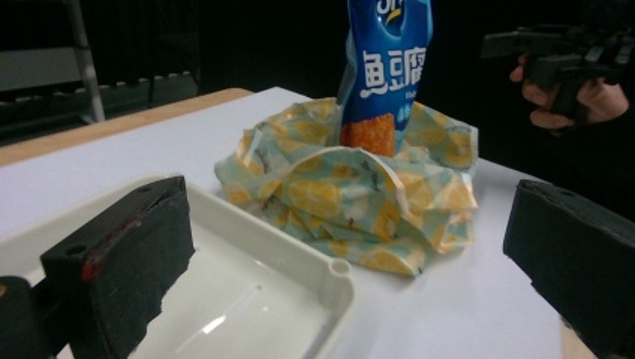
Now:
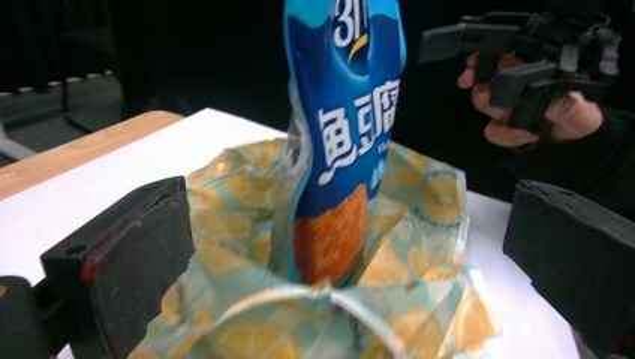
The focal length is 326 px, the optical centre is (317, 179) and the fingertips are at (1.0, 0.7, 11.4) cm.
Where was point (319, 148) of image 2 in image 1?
[361, 72]
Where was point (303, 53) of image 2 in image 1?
[356, 10]
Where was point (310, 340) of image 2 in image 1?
[346, 184]
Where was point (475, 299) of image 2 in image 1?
[461, 184]
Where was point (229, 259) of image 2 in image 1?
[298, 144]
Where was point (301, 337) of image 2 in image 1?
[340, 184]
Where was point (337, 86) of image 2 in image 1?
[377, 38]
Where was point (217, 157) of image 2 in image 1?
[287, 109]
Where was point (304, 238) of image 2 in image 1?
[348, 140]
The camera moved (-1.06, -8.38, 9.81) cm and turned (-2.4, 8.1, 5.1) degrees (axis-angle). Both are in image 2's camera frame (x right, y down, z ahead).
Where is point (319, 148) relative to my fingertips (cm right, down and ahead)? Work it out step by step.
Same point in image 1: (361, 72)
Lens distortion: small
With the camera's turn undone = (361, 72) rotated by (2.4, -8.1, -5.1) degrees = (305, 56)
Disparity in y = 56 − 148 = -92 px
Pixels from centre = 56 − 179 = -123 px
Depth = (focal length × move down − pixels from centre × move ahead) / disparity = (326 × (-8.38) − (-123) × 9.81) / (-92) = (-2731.88 − (-1206.63)) / (-92) = -1525.25 / (-92) = 16.6 cm
Right of the camera = (x − centre x) × depth / focal length = (319 − 317) × 16.6 / 326 = 0.1 cm
Down from the camera = (y − centre y) × depth / focal length = (148 − 179) × 16.6 / 326 = -1.6 cm
From the fingertips = (right, down, depth) − fingertips = (0.1, -1.6, 16.6) − (1.0, 0.7, 11.4) = (-0.9, -2.3, 5.2) cm
Between the fingers? no
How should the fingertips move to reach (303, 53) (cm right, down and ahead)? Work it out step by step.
Same point in image 1: (356, 10)
Lens distortion: small
With the camera's turn undone = (356, 10) rotated by (2.4, -8.1, -5.1) degrees = (294, -8)
Disparity in y = -8 − 53 = -61 px
Pixels from centre = -8 − 179 = -187 px
Depth = (focal length × move down − pixels from centre × move ahead) / disparity = (326 × (-8.38) − (-187) × 9.81) / (-61) = (-2731.88 − (-1834.47)) / (-61) = -897.41 / (-61) = 14.7 cm
Right of the camera = (x − centre x) × depth / focal length = (303 − 317) × 14.7 / 326 = -0.6 cm
Down from the camera = (y − centre y) × depth / focal length = (53 − 179) × 14.7 / 326 = -5.7 cm
From the fingertips = (right, down, depth) − fingertips = (-0.6, -5.7, 14.7) − (1.0, 0.7, 11.4) = (-1.6, -6.4, 3.3) cm
Between the fingers? no
